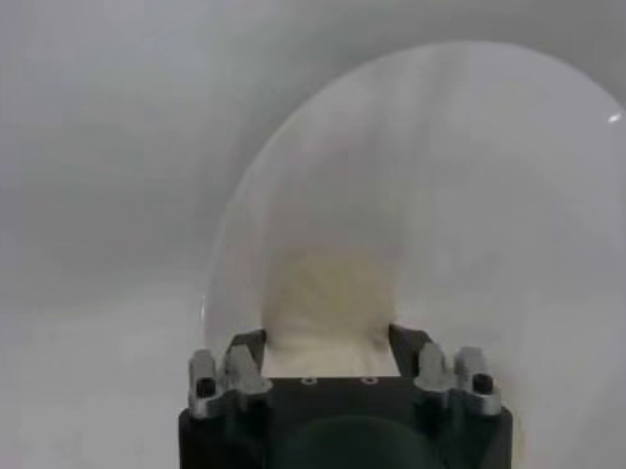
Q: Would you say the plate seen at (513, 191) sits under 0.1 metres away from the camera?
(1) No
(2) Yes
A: 1
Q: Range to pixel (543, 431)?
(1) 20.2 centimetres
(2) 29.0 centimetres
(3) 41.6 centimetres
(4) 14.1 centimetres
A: 2
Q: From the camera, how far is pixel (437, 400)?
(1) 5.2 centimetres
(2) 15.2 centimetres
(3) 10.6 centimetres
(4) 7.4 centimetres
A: 2
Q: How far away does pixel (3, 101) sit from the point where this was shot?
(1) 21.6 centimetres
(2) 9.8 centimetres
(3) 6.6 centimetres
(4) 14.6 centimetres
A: 1
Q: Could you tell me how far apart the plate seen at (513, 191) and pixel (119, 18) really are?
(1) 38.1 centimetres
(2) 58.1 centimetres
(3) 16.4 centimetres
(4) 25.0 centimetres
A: 4
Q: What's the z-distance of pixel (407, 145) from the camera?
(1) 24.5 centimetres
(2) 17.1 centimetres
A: 1
